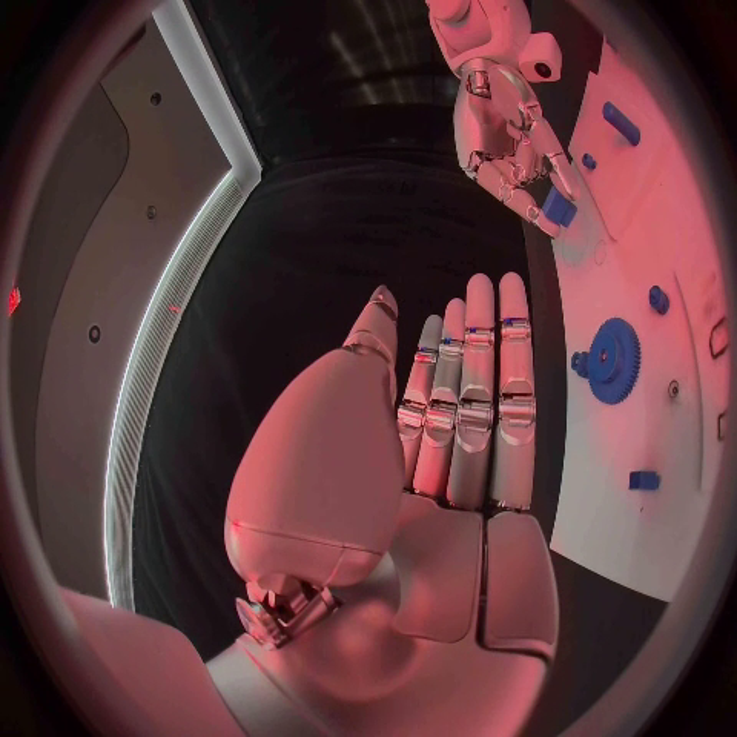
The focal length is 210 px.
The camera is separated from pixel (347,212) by 793 millimetres.
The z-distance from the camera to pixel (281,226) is 881 millimetres.
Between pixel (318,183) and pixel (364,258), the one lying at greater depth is pixel (318,183).
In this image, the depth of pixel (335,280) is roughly 685 millimetres.
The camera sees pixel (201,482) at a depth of 566 millimetres.
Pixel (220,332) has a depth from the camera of 754 millimetres.
